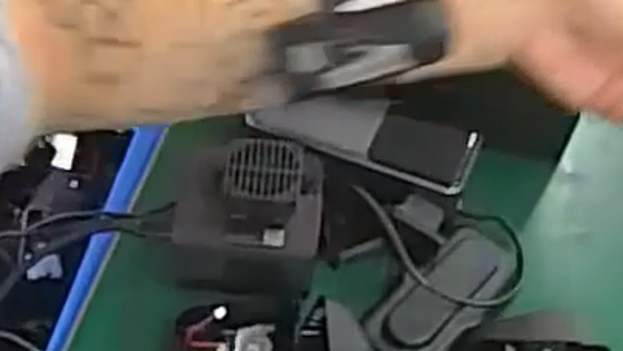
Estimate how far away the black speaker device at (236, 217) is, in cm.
51.3
